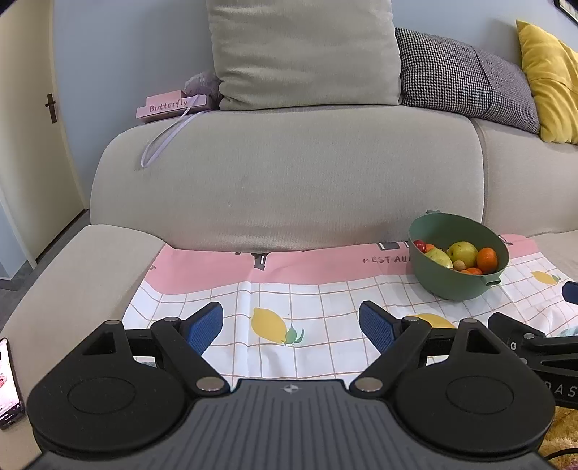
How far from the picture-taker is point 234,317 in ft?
1.27

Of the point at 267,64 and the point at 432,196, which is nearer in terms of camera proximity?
the point at 267,64

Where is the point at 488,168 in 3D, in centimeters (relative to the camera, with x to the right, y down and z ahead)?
(49.9, -18.4, 53.2)

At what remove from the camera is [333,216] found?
0.55 m

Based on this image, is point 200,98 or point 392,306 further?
point 200,98

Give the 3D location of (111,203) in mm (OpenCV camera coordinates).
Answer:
(-439, -93, 551)

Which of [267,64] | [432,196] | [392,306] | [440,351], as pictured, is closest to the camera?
[440,351]

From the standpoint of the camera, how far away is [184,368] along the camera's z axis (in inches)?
2.54

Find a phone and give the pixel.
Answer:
(8, 383)

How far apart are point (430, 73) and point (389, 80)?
116 mm

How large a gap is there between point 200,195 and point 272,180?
158 mm

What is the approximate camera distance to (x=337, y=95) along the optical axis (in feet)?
1.72

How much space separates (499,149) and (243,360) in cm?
75.2

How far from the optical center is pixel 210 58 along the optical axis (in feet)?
1.90

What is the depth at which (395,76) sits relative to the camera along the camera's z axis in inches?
20.76

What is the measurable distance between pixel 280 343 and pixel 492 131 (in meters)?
0.72

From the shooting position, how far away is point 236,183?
53.5cm

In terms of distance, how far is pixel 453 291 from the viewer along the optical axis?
0.37 meters
